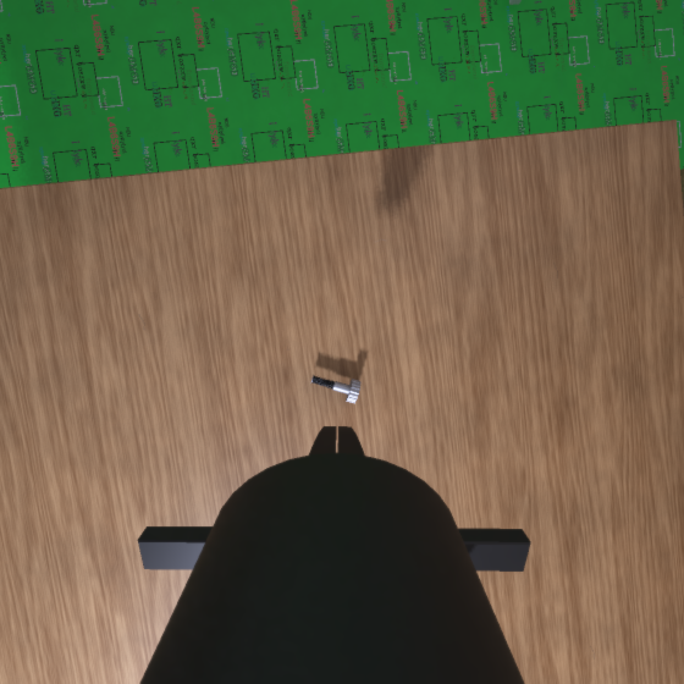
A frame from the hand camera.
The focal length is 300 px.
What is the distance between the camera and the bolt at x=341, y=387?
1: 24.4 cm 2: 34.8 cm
1: 24.4 cm
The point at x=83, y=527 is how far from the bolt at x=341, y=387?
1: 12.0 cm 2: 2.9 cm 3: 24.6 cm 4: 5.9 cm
3: 24.6 cm
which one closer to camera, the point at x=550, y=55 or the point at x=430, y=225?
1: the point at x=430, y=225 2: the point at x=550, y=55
1: the point at x=430, y=225
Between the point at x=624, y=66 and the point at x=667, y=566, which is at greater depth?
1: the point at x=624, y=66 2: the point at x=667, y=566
1: the point at x=624, y=66
